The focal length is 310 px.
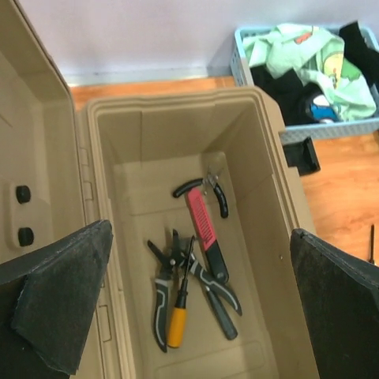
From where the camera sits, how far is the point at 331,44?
510mm

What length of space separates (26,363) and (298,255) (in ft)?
0.347

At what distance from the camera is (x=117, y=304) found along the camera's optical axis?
0.986 feet

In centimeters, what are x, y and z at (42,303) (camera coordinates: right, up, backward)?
(-4.2, -3.3, -8.9)

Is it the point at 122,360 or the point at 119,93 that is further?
the point at 119,93

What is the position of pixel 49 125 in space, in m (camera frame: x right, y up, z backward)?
(-0.147, 0.067, -0.328)

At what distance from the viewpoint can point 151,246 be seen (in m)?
0.469

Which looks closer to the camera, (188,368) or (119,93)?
(188,368)

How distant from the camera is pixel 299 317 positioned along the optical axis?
36.2 centimetres

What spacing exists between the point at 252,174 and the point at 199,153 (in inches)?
4.96

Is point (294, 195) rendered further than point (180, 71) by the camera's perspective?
No

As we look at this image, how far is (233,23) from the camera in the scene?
21.03 inches

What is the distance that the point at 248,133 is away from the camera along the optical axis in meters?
0.440

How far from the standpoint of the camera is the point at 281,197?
371 millimetres

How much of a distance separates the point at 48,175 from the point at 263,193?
26.0 cm

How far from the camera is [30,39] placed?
25.3 cm

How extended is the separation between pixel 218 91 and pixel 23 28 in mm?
223
